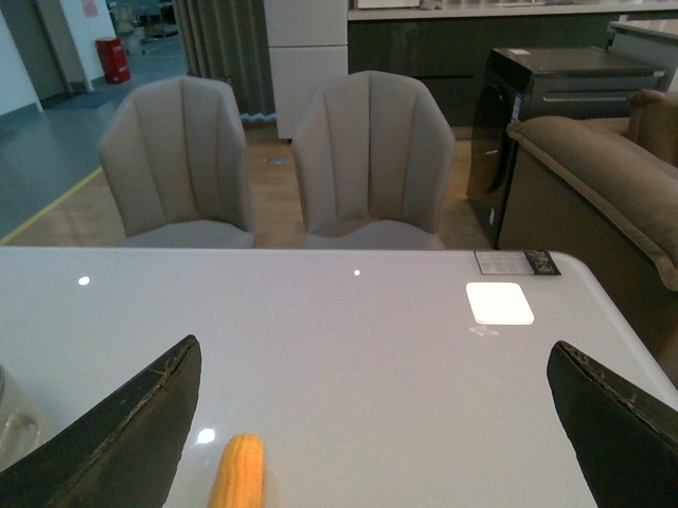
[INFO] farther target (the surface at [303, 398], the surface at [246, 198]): The surface at [246, 198]
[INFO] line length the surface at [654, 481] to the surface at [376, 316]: 58 cm
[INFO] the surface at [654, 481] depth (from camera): 7 cm
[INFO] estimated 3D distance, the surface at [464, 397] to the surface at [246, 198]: 91 cm
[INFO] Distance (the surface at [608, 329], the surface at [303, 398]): 46 cm
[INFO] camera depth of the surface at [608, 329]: 62 cm
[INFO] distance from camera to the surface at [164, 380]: 8 cm
